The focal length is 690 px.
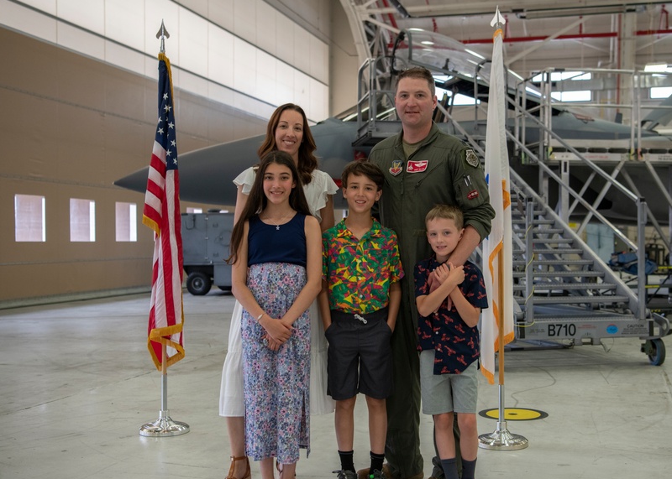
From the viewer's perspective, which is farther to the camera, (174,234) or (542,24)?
(542,24)

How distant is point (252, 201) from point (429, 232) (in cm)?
83

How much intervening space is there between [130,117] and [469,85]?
8879 mm

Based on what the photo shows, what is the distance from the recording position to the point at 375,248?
3208mm

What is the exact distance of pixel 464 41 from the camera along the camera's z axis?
25115mm

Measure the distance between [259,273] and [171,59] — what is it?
48.9ft

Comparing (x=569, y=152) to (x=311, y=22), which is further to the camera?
(x=311, y=22)

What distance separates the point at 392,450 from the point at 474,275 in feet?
3.34

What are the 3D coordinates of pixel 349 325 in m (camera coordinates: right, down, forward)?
(0.06, 0.39, 3.17)

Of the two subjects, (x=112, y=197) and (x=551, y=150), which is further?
(x=112, y=197)

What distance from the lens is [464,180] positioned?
3.29 m

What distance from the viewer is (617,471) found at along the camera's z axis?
352cm

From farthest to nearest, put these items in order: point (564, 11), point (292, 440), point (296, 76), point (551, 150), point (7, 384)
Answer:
point (296, 76), point (564, 11), point (551, 150), point (7, 384), point (292, 440)

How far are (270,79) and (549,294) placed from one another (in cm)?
1376

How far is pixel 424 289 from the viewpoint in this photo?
10.4 feet

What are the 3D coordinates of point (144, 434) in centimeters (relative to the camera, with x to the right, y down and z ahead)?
(-121, 123, 436)

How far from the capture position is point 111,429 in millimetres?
4518

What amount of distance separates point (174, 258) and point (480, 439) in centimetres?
242

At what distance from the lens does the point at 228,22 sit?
764 inches

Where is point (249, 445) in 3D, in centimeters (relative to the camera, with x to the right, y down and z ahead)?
(-39, 93, 310)

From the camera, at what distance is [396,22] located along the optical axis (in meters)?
23.6

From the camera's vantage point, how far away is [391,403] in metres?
3.45

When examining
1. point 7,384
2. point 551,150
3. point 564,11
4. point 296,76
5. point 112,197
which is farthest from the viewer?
point 296,76
